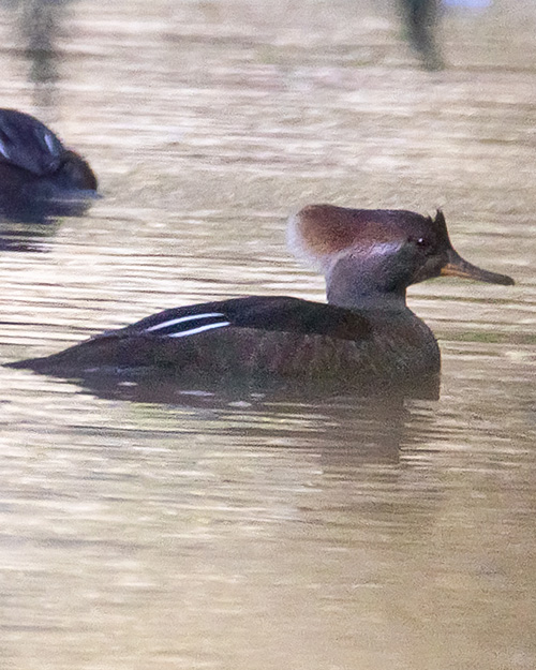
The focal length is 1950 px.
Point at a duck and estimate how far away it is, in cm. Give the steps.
Position in the image: (297, 324)
Opposite edges: (14, 367), (507, 277)
Size in pixels = √((507 − 14)² + (367 − 277)²) = 501 px
Real size ≈ 36.0 cm
Depth = focal length × real size ÷ size in pixels = 1950 × 36.0 ÷ 501 = 140.1 cm
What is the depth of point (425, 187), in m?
1.851
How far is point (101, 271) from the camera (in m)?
1.606
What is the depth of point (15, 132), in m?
1.902
